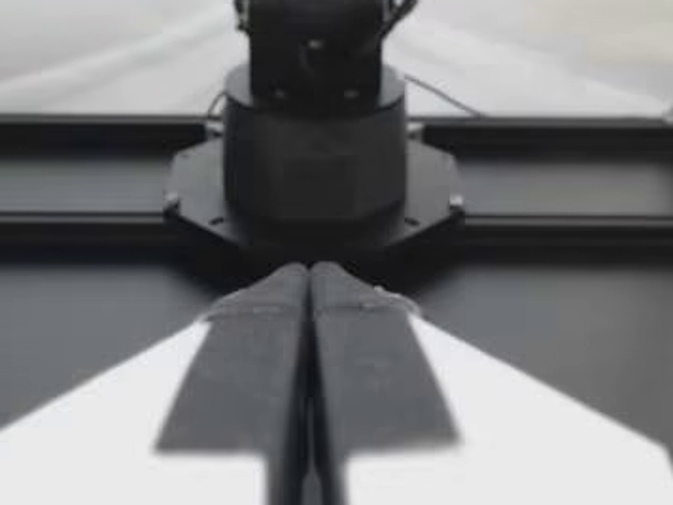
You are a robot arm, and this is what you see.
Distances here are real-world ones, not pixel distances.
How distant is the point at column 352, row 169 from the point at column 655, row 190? 24 centimetres.
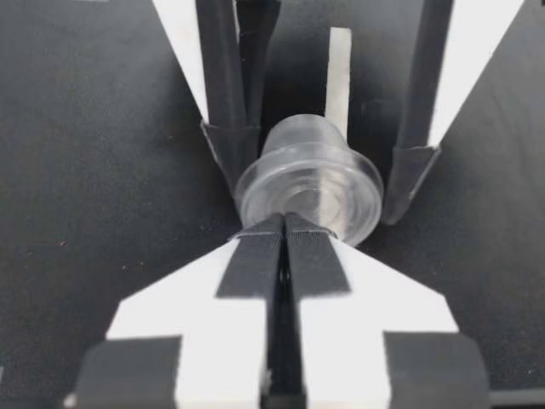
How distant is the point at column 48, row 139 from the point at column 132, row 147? 3 centimetres.
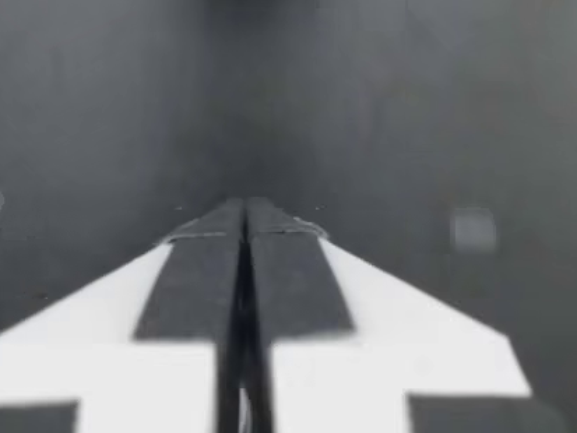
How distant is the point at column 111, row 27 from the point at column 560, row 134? 23 centimetres.
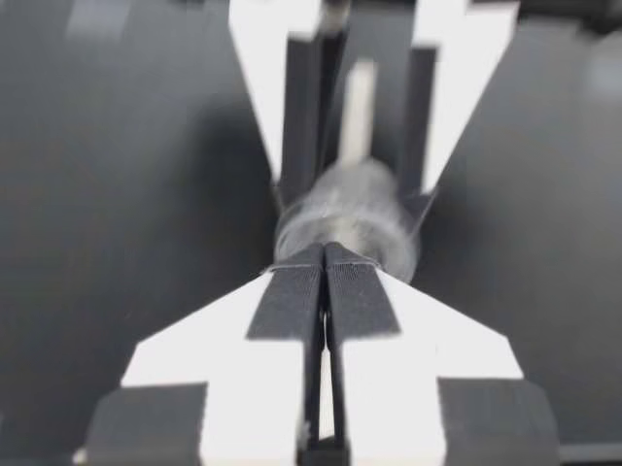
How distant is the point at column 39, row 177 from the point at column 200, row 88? 7 centimetres.
